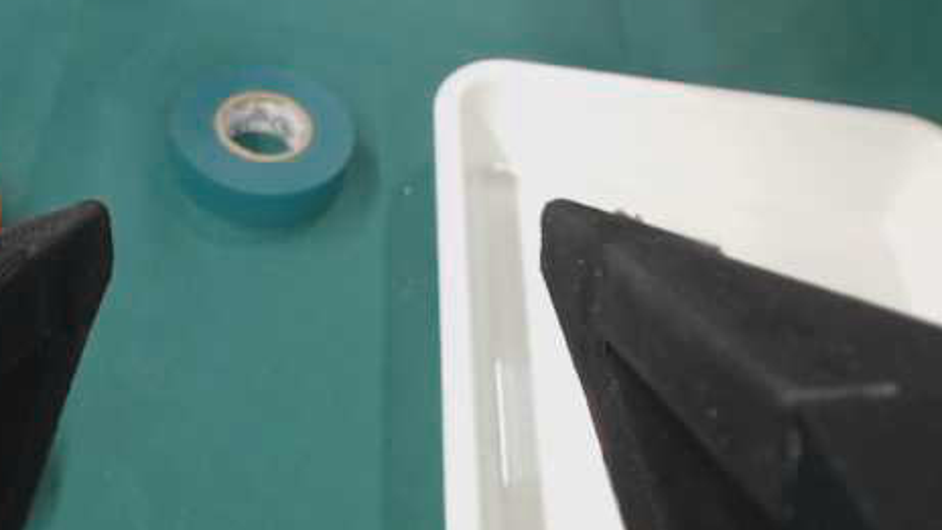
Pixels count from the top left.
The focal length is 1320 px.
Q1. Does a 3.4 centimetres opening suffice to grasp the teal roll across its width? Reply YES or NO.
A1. NO

